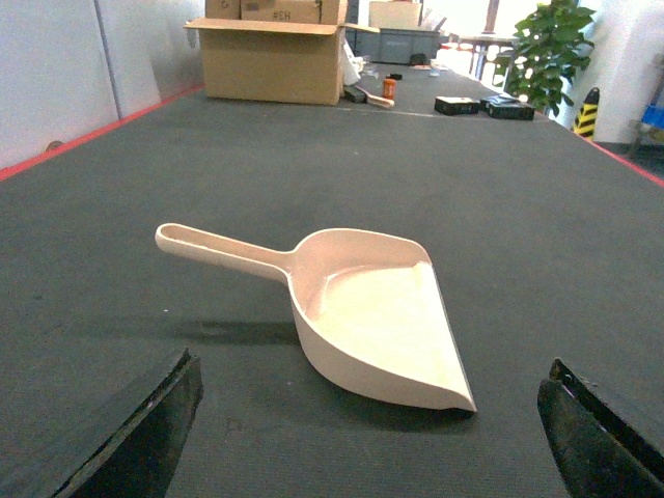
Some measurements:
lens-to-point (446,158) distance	0.981 meters
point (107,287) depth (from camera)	0.467 meters
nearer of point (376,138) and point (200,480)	point (200,480)
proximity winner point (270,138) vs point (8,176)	point (8,176)
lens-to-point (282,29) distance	1.290 meters
